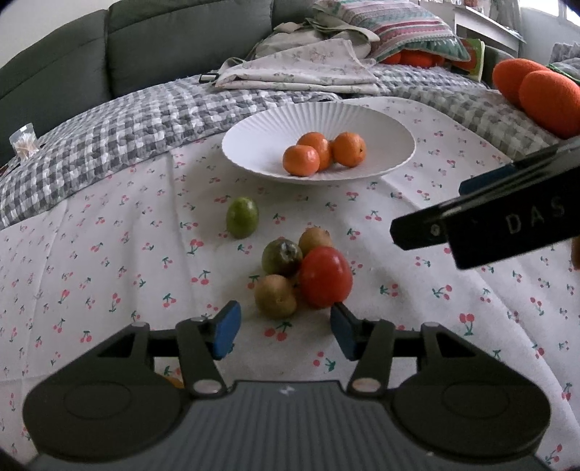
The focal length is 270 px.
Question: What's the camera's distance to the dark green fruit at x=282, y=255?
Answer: It's 17.6 cm away.

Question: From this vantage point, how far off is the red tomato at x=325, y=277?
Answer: Looks like 15.8 cm.

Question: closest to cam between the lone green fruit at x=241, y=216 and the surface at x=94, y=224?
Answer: Looks like the lone green fruit at x=241, y=216.

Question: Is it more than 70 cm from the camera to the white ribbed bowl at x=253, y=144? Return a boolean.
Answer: False

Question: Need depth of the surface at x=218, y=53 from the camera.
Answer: The camera is 68.4 cm from the surface at x=218, y=53.

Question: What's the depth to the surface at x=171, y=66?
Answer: I'd estimate 66.4 cm.

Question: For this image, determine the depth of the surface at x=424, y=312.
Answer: Maybe 16.1 cm.

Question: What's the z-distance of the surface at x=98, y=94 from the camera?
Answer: I'd estimate 63.0 cm.

